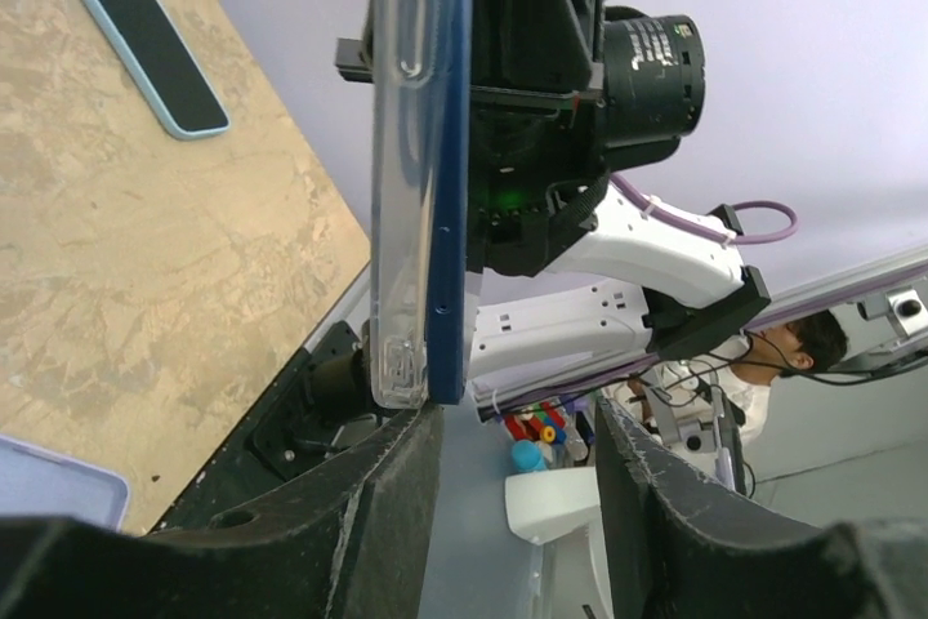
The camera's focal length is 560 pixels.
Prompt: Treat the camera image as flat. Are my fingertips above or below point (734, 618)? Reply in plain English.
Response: The fingertips appear above point (734, 618) in the camera image.

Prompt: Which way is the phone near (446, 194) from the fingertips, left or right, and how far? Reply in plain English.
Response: I need to move sideways to line up with the phone near (446, 194), and the move is 0.8 cm left.

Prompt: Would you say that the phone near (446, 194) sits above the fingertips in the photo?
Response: Yes.

